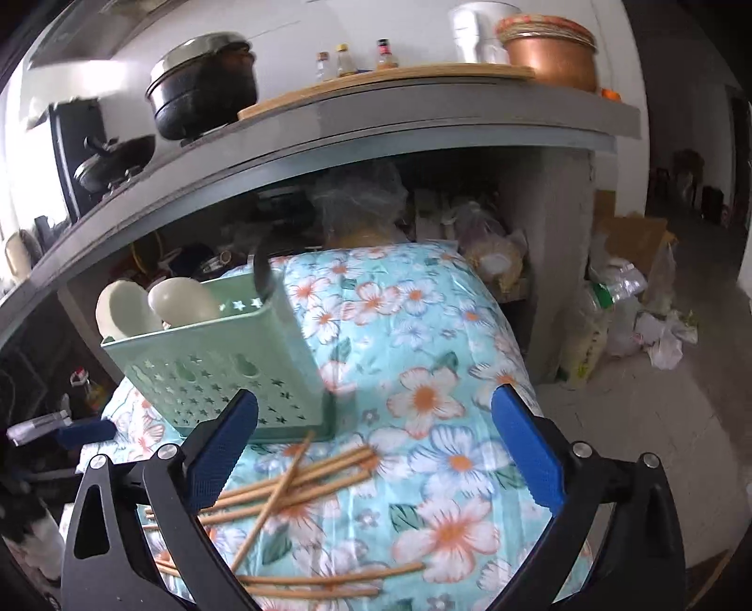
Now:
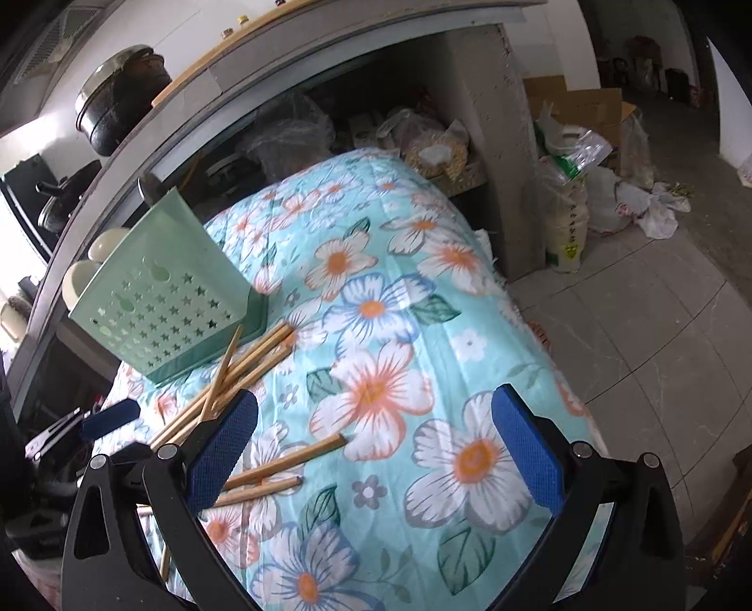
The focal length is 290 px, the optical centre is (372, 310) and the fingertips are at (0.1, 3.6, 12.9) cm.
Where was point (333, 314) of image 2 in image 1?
[420, 454]
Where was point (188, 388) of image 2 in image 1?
[237, 470]
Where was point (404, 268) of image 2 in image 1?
[490, 428]
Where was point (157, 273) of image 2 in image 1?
[242, 367]
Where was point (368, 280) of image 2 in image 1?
[458, 432]
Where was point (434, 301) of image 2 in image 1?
[514, 468]
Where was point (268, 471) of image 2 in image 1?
[342, 581]
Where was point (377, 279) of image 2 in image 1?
[467, 434]
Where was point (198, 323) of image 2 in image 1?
[265, 414]
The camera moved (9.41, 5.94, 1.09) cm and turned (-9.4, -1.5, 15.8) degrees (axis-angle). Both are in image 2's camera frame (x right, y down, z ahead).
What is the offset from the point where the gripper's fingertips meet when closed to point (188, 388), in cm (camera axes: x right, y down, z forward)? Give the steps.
In image 1: (237, 470)
Lens distortion: too large to triangulate
Depth ≈ 21.8 cm
Right of the camera ≈ -16.8 cm
Down from the camera ≈ 7.1 cm
Offset = (right, down, depth) - fingertips = (-16.8, 7.1, 21.8) - (0.1, 3.6, 12.9) = (-16.9, 3.5, 8.9) cm
Would closing now pinch that exact spot? no
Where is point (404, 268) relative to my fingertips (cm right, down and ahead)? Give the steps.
In image 1: (490, 428)
Lens distortion: too large to triangulate
Depth ≈ 20.0 cm
Right of the camera = (x - centre x) × depth / focal length = (404 - 372) × 20.0 / 290 = 2.2 cm
Down from the camera = (y - centre y) × depth / focal length = (268 - 310) × 20.0 / 290 = -2.9 cm
Offset = (right, down, depth) - fingertips = (2.2, -2.9, 20.0) - (0.1, 3.6, 12.9) = (2.1, -6.5, 7.1) cm
Would closing now pinch that exact spot? no
